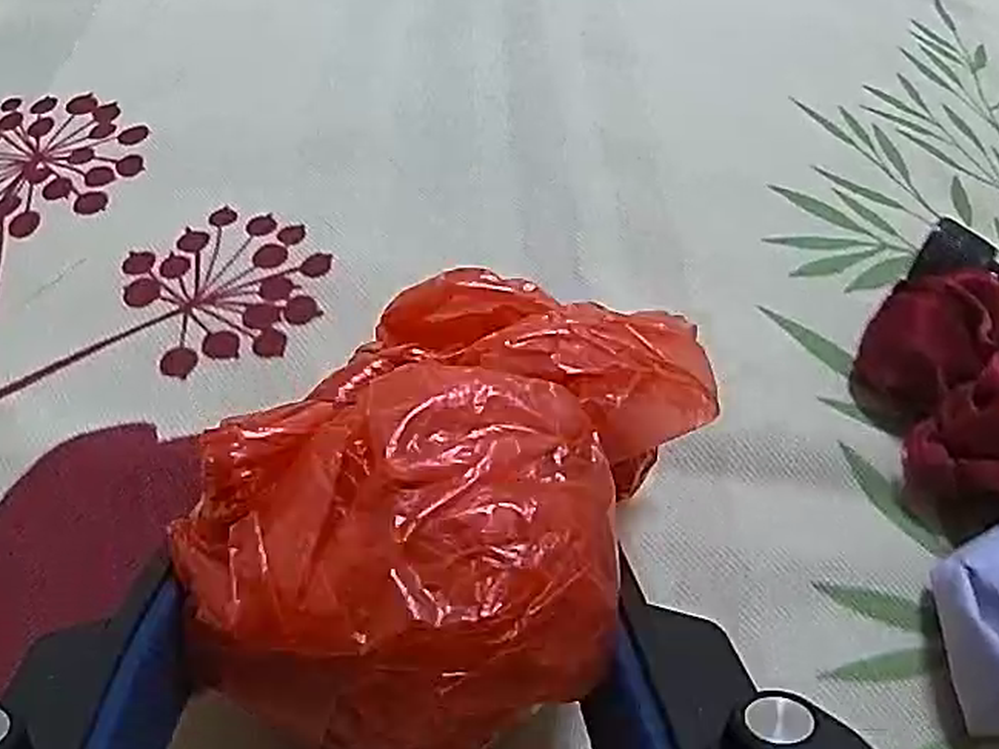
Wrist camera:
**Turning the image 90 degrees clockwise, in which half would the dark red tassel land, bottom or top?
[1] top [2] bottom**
[2] bottom

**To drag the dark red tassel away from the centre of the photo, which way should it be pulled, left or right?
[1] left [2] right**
[2] right

